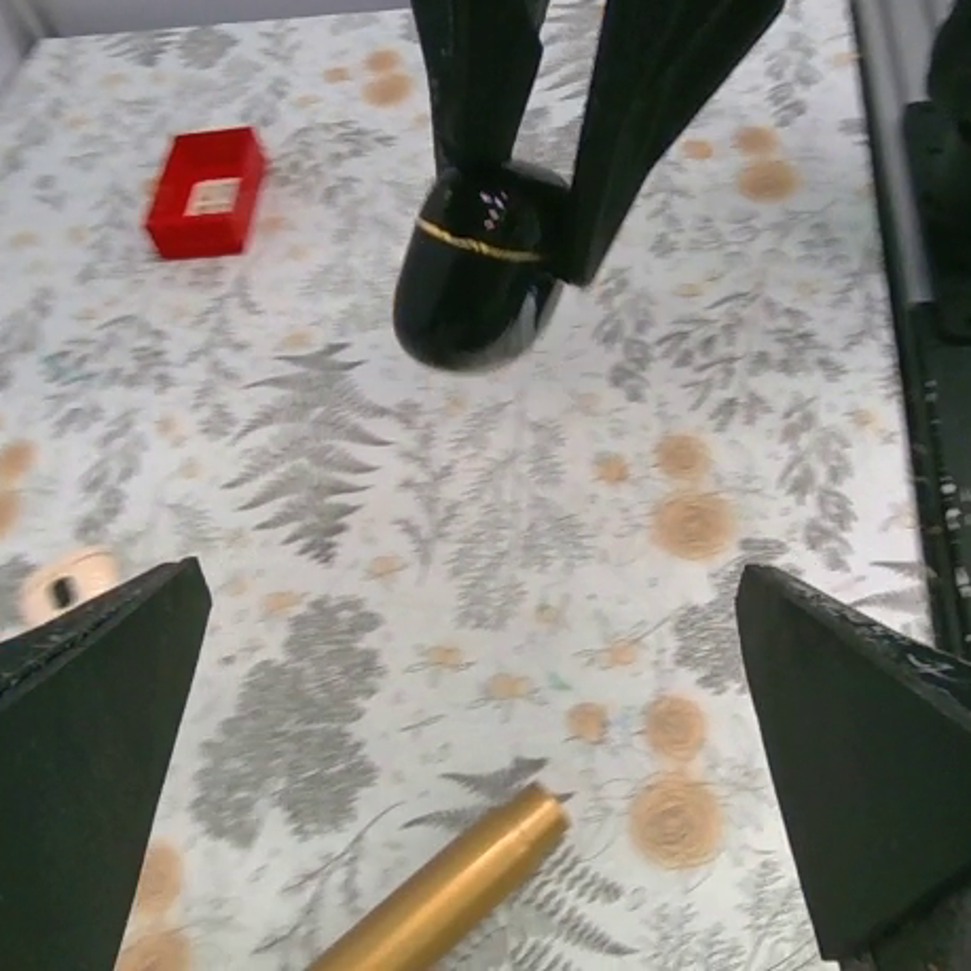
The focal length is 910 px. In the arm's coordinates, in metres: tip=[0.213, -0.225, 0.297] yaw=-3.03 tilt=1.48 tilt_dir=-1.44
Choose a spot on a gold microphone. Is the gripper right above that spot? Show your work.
Gold microphone: pixel (485, 864)
Going straight down, the gripper lands at: (593, 896)
Error right in the image ≈ -0.042 m
Error up in the image ≈ 0.009 m
Image right, in the arm's axes = (cos(yaw), sin(yaw)) = (cos(-3.03), sin(-3.03)) = (-0.994, -0.111)
Image up, in the arm's axes = (-sin(yaw), cos(yaw)) = (0.111, -0.994)
Move = error right * image right + error up * image up = -0.042 * (-0.994, -0.111) + 0.009 * (0.111, -0.994) = (0.043, -0.004) m
New position = tip + move = (0.213, -0.225) + (0.043, -0.004) = (0.256, -0.229) m
Distance to move = sqrt(0.043^2 + (-0.004)^2) = 0.043 m
Lined up (within 0.02 m)? 0.043 >= 0.02, so no
